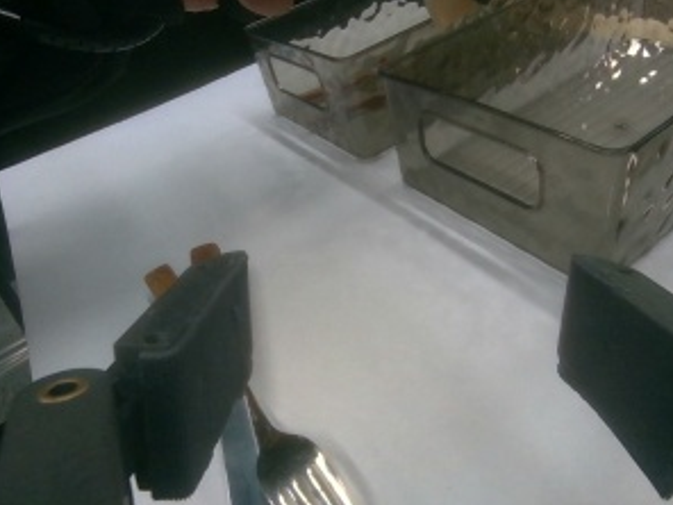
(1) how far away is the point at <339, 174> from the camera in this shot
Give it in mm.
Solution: about 354 millimetres
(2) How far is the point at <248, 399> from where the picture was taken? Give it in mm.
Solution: about 214 millimetres
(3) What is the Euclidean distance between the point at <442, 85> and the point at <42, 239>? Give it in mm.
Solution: about 314 millimetres
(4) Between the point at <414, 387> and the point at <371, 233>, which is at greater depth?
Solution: the point at <371, 233>
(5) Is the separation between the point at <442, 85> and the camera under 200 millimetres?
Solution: no
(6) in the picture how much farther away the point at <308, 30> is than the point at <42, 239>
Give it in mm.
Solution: about 58 millimetres
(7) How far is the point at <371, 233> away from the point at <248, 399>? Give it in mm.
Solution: about 125 millimetres
